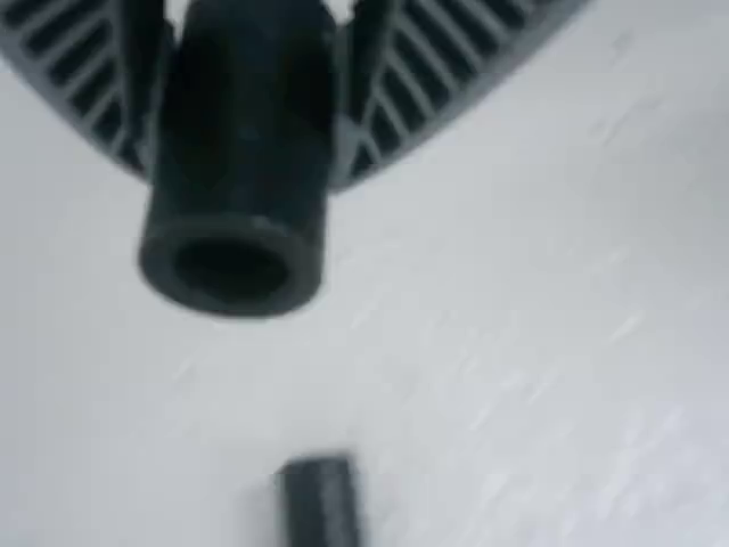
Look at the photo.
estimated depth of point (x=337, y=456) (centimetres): 28
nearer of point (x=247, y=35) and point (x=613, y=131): point (x=247, y=35)
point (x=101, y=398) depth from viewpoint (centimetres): 26
